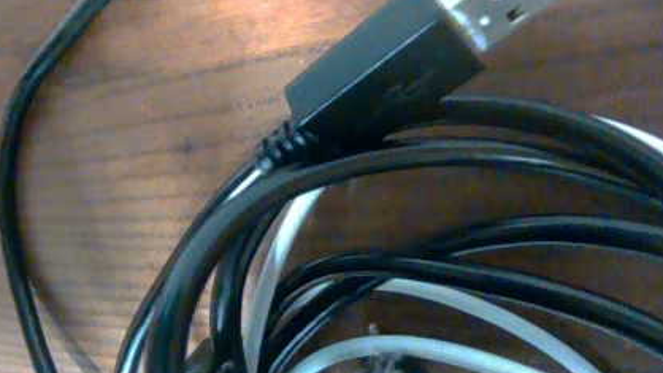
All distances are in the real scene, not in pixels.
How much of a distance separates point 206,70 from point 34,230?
0.218 feet

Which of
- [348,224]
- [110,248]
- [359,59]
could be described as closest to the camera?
[359,59]

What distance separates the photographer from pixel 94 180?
0.118 metres

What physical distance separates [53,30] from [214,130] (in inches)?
2.04

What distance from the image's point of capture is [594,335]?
8.3cm

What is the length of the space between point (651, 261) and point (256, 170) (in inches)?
2.55

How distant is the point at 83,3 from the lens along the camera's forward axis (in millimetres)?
114

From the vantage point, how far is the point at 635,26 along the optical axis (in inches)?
3.11

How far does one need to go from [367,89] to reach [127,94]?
2.52 inches

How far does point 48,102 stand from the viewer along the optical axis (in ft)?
0.400

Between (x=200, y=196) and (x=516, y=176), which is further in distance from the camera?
(x=200, y=196)

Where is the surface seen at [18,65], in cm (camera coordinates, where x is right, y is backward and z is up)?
(-7.9, -12.5, 3.1)

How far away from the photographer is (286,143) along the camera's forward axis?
3.18 inches

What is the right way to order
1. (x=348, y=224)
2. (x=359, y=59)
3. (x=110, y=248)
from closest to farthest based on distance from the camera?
(x=359, y=59)
(x=348, y=224)
(x=110, y=248)

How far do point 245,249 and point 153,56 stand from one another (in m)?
0.051

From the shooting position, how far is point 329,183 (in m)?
0.080

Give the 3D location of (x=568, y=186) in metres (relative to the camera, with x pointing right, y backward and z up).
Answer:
(0.036, -0.082, 0.000)

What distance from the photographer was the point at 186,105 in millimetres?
107

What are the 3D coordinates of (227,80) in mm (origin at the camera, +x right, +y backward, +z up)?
(-21, -104, 21)

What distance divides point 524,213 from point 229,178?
0.056 m

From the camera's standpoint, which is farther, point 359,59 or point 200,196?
point 200,196

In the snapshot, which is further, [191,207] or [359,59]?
[191,207]

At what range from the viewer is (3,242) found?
12.8 cm
